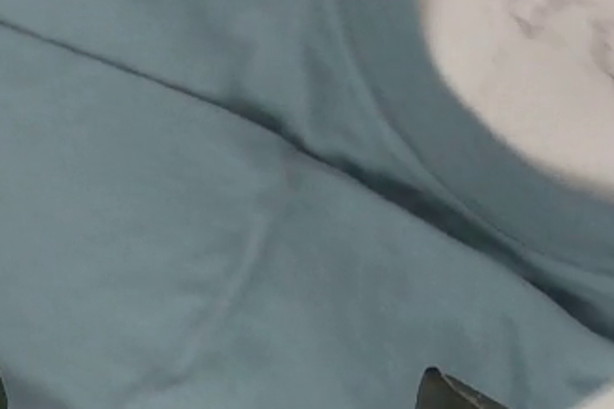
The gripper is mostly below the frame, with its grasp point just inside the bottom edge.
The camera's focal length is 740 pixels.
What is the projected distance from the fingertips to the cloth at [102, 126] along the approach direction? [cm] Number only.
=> 17.3
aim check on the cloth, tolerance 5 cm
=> no
